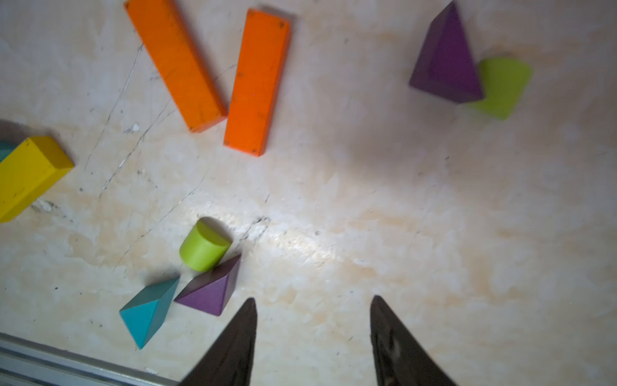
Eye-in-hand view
For the purple triangle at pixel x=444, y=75 versus the lime-green rounded stub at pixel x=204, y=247 in the camera frame, the vertical direction is up.
If the lime-green rounded stub were picked up and set down at the purple triangle, it would have traveled across the image to the right.
